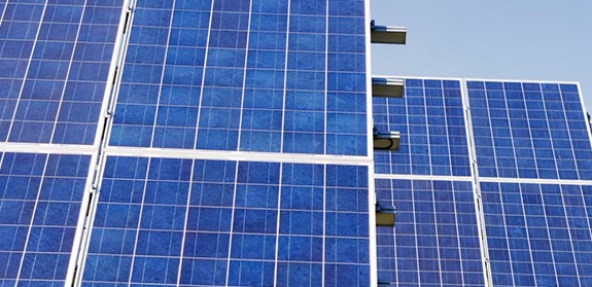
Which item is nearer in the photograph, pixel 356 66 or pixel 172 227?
pixel 172 227

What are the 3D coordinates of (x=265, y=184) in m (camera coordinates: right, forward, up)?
(-0.31, 7.74, -0.41)

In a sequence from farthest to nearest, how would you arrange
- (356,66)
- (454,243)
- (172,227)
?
1. (454,243)
2. (356,66)
3. (172,227)

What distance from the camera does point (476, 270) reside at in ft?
46.5

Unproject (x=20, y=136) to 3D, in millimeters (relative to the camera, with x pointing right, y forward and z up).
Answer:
(-2891, 8162, 75)

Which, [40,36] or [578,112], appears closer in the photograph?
[40,36]

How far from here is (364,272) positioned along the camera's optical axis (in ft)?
23.3

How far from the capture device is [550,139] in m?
17.0

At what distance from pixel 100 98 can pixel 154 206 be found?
5.30ft

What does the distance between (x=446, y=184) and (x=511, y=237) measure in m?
1.91

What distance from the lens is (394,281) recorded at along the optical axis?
14.1 m

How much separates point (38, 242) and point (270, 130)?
101 inches

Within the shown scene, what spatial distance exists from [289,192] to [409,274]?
718cm

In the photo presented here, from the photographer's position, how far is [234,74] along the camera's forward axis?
881 centimetres

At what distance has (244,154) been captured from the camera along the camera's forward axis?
7.98m

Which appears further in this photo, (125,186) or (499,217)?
(499,217)

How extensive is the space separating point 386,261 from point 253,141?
706 centimetres

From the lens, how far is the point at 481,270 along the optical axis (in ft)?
46.4

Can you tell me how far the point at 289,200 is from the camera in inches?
300

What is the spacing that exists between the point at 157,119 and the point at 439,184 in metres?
9.12

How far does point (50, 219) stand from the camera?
743cm

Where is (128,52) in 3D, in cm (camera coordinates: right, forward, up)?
(-195, 904, 105)

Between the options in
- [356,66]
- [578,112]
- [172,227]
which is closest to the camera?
[172,227]
